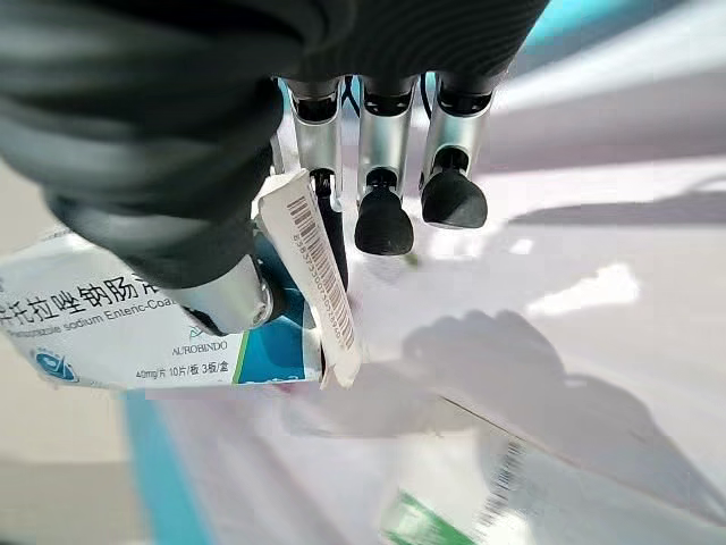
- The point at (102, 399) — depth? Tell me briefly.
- Roughly 57.6 cm from the viewpoint.
